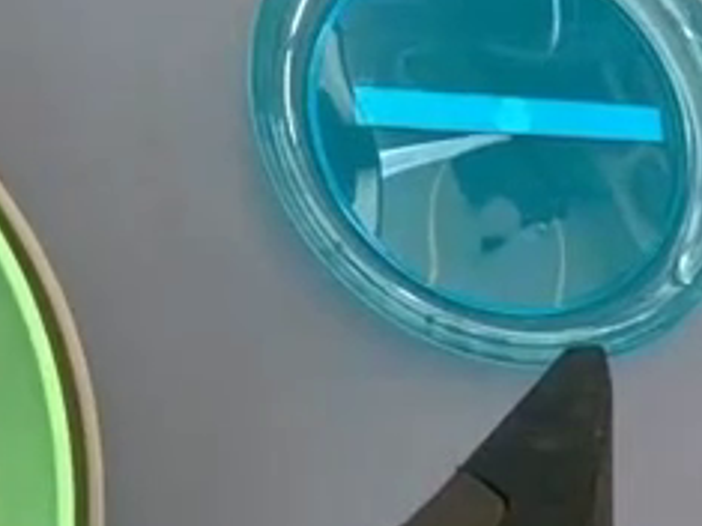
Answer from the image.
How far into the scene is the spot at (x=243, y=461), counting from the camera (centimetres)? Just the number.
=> 25.5
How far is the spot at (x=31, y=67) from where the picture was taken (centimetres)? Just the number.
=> 27.7
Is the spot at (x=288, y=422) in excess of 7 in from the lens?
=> Yes.
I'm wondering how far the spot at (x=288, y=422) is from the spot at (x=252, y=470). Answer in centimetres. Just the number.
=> 1.5
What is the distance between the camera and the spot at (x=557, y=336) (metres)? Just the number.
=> 0.271
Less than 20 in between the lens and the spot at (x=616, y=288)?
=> Yes.
